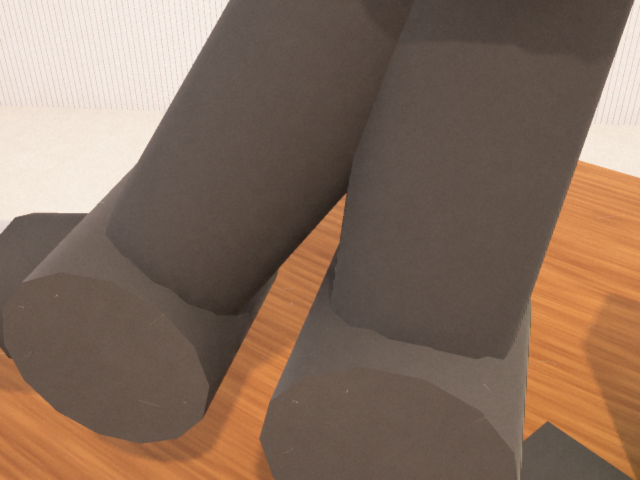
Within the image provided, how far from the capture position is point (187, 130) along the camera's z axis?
28.3 centimetres

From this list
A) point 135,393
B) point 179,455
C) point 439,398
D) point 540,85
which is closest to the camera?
point 540,85

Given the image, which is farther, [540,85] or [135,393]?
[135,393]

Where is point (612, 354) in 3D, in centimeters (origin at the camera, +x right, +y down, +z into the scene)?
(22.2, 8.7, 58.0)

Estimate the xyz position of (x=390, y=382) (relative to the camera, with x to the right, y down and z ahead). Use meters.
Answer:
(0.025, 0.050, 0.271)

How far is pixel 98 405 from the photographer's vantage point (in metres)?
0.364

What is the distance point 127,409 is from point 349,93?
0.199 meters

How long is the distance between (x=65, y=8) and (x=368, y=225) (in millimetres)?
2645

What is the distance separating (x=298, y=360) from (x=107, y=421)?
123 mm

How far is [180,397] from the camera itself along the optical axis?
344mm

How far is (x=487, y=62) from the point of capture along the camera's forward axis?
0.706 feet

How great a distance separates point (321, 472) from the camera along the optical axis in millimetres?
309

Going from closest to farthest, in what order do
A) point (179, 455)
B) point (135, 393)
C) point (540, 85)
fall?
point (540, 85) < point (135, 393) < point (179, 455)

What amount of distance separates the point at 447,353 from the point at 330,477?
0.075m

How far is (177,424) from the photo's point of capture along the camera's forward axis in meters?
0.356

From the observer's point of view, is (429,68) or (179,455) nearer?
(429,68)

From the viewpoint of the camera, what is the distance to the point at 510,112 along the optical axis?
8.78 inches

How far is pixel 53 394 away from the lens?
1.209 ft

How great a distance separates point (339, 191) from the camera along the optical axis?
11.52 inches

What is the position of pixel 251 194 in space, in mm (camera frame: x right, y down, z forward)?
(-25, -17, 280)

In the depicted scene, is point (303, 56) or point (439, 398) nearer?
point (303, 56)

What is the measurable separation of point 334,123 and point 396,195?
0.031 m
